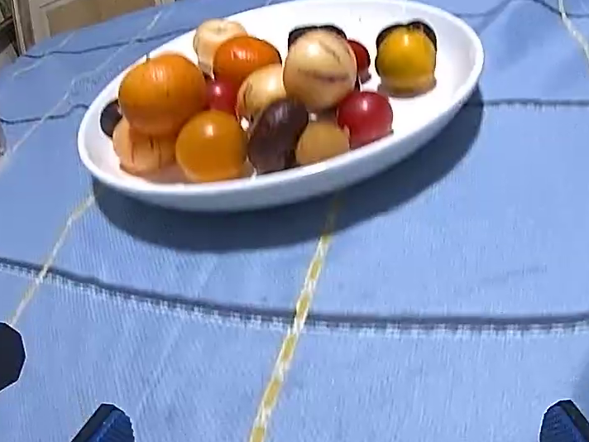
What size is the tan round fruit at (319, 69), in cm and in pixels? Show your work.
Actual size ≈ 3.7 cm
Edge pixels: (289, 48), (351, 91)
Apparent size = √((351 - 289)² + (91 - 48)²) = 75 px
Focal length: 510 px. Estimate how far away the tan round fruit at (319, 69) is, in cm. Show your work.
Distance = focal length × actual size / apparent size = 510 × 3.7 / 75 = 25.2 cm
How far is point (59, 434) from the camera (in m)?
0.180
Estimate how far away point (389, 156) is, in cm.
22.4
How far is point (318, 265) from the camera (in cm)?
22.2
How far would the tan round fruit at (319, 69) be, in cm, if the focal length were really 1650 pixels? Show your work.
Distance = focal length × actual size / apparent size = 1650 × 3.7 / 75 = 81.4 cm
